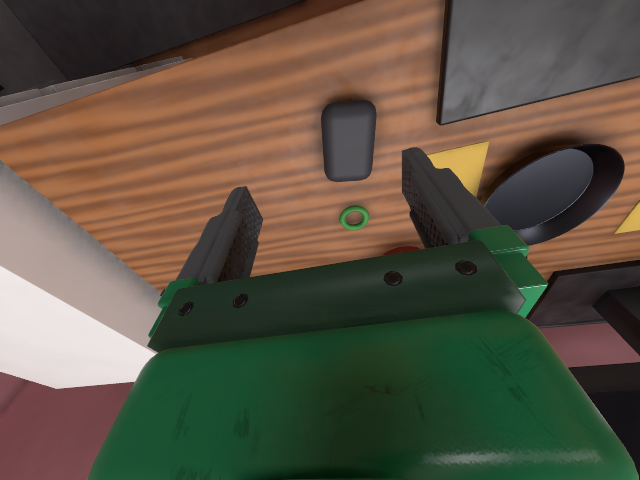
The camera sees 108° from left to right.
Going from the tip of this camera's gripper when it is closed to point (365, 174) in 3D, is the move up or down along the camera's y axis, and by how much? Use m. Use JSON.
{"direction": "up", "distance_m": 0.046}

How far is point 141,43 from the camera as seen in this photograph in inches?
31.74

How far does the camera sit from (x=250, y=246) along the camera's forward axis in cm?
13.7

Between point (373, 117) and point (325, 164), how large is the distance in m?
0.07

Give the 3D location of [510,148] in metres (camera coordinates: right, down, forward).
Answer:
(0.236, -0.113, 0.290)

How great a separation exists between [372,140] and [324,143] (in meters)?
0.05

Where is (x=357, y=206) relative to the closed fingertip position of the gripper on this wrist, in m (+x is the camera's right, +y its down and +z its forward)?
(0.052, -0.016, 0.192)

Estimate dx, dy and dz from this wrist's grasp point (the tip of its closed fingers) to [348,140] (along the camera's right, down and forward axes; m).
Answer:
(0.028, -0.075, 0.105)

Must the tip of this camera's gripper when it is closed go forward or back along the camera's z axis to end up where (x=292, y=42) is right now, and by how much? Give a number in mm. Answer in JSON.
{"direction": "forward", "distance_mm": 73}

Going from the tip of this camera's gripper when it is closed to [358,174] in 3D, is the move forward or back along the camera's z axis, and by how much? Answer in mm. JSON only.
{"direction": "forward", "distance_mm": 132}

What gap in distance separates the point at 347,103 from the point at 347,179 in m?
0.08

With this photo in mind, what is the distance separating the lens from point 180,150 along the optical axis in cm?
29.3

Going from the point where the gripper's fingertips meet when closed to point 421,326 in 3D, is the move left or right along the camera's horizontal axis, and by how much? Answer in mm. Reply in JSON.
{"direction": "right", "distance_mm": 19}

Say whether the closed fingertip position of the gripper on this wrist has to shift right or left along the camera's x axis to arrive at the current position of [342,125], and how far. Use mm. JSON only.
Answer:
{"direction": "right", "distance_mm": 20}

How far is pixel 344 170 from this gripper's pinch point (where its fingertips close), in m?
0.14

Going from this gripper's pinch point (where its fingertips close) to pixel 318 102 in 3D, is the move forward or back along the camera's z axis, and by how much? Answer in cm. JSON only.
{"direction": "forward", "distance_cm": 10.7}

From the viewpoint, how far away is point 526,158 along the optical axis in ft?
0.94

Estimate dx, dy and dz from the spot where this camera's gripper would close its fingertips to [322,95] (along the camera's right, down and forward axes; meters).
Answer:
(0.000, -0.123, 0.103)

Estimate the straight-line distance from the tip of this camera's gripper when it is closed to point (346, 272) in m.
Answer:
0.09

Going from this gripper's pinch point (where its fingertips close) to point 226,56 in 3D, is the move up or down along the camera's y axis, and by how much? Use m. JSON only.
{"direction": "up", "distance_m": 0.147}
